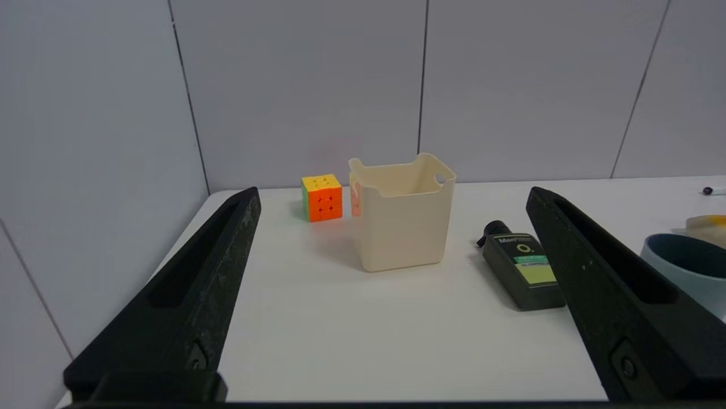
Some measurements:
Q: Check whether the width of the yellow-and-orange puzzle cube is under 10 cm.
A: Yes.
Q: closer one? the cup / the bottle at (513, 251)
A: The cup.
